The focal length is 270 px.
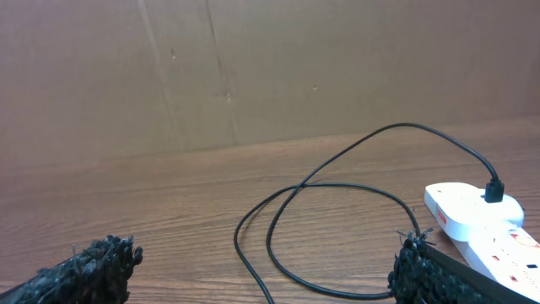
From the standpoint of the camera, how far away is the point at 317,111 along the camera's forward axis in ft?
1.985

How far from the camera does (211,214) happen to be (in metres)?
0.427

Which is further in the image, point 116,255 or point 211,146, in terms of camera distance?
point 211,146

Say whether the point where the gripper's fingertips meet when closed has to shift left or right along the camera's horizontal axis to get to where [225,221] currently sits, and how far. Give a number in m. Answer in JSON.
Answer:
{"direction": "left", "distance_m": 0.062}

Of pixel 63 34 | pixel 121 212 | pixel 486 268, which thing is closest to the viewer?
pixel 486 268

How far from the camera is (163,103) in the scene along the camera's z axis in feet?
2.101

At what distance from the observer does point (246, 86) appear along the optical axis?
1.973 ft

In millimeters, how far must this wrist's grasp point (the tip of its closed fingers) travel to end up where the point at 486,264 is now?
262

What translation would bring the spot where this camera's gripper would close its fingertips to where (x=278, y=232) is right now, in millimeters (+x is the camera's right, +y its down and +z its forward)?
(15, 75, 272)

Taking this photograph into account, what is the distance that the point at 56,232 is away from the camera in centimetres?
45.5

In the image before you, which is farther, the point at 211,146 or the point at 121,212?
the point at 211,146

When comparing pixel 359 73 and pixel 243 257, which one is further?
pixel 359 73

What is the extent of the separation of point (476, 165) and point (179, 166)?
0.554 m

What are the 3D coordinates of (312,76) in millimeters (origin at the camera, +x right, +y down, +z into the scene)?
(95, -156, 575)

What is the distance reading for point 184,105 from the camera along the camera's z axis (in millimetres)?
636

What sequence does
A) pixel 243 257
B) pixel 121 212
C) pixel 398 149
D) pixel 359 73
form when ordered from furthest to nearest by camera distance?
pixel 359 73, pixel 398 149, pixel 121 212, pixel 243 257

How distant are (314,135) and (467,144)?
291 mm

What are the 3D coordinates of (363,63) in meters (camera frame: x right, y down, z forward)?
(0.194, -0.176, 0.552)

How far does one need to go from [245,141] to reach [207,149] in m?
0.097

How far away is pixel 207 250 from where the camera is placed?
0.359 meters

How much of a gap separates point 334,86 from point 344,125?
0.091m

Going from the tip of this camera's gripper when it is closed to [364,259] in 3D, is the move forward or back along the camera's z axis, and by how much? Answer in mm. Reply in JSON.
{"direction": "forward", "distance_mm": 210}

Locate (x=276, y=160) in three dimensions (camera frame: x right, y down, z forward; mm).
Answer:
(18, 19, 557)

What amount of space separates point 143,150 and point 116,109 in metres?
0.117

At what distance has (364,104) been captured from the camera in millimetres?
587

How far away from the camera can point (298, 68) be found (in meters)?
0.572

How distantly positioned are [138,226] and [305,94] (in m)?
0.407
